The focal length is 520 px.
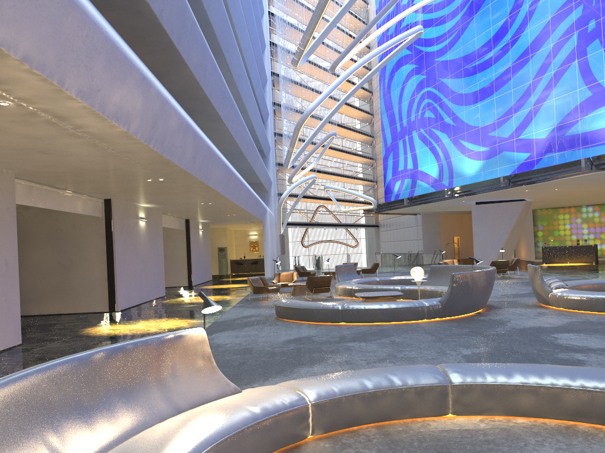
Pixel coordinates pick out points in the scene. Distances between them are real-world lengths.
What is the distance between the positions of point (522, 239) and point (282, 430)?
39610mm

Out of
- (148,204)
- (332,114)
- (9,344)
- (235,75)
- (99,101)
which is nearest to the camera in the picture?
(99,101)

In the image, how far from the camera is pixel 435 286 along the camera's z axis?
14.4 m

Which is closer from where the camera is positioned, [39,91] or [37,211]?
[39,91]

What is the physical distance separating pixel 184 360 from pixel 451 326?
697 centimetres

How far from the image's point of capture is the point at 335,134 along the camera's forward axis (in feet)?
98.7

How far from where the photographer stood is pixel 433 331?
9688 millimetres

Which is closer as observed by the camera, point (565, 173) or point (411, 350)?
point (411, 350)

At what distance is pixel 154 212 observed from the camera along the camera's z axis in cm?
2020

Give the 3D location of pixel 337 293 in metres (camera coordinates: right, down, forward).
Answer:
(1.15, 1.64, 17.45)

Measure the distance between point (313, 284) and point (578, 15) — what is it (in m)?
17.4

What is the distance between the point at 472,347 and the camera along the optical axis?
26.5ft

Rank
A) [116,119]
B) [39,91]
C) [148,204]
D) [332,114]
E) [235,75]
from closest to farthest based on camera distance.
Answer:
1. [39,91]
2. [116,119]
3. [148,204]
4. [235,75]
5. [332,114]

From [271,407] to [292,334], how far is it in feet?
19.3

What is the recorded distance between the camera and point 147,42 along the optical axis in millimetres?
12446

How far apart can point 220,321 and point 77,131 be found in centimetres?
628

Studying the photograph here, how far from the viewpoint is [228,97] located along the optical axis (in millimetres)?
16690

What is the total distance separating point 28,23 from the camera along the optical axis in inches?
182

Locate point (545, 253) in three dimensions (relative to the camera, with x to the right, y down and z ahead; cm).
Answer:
(1522, 56, 3286)

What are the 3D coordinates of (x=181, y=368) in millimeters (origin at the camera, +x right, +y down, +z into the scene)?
(-1000, 1028, 4335)

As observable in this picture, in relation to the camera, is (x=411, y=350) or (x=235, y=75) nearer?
(x=411, y=350)

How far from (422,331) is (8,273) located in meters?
7.95

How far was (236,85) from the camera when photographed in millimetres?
21813
